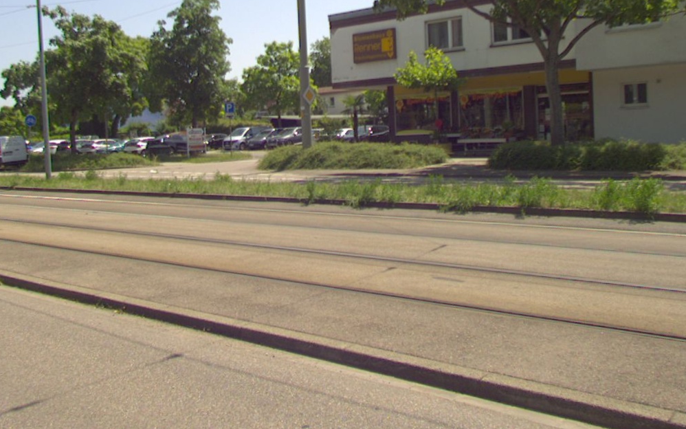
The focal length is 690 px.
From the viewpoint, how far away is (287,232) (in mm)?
10270

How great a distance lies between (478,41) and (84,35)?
23136mm

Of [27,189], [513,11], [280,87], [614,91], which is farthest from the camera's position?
[280,87]

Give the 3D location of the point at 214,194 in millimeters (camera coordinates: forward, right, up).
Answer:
(15472, -2945, 426)

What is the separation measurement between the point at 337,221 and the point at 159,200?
6322mm

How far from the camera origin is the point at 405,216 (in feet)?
38.0

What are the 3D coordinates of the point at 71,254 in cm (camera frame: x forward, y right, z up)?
(924, -374, -53)

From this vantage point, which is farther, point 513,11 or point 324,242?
point 513,11

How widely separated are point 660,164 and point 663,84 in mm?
9969

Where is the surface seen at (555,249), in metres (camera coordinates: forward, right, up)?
(8.31, 2.45, -0.38)

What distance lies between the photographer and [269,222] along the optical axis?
11555 mm

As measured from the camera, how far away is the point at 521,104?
36412mm

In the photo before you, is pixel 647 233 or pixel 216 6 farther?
pixel 216 6

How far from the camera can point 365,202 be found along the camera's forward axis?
500 inches

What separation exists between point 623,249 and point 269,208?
7.04 meters

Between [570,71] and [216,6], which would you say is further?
[216,6]

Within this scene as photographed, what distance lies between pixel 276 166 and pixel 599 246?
1956cm

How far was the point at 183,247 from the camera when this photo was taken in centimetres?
924

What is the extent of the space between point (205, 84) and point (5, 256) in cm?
3313

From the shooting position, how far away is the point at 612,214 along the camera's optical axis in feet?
33.7

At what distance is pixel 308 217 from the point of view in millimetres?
12164

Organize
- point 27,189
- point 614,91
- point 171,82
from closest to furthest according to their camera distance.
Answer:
point 27,189 → point 614,91 → point 171,82

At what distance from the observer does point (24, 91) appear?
126 ft
